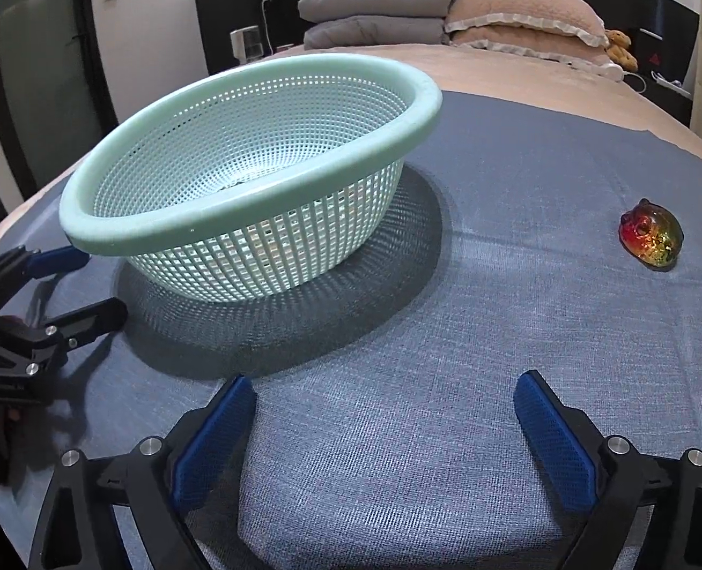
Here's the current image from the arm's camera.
A string stretched from pixel column 355, row 379 to the bed at pixel column 515, row 74 would measure 693 millimeters.
From the lens, the bed at pixel column 515, row 74 is about 513 millimeters away.
The distance between the lens and pixel column 440, row 379 is 114 millimeters.
The distance from the camera to pixel column 460, row 73 is 488 millimeters.
Pixel column 492, row 15 is at a depth of 860 millimeters.
Between pixel column 566, row 349 and pixel column 451, row 8, the lens is nearest to pixel column 566, row 349.
The Euclidean distance from pixel column 566, row 349 to pixel column 451, row 8 measures 1424 millimeters.
In this image, the depth of pixel column 355, row 379 is roughly 119 millimeters.
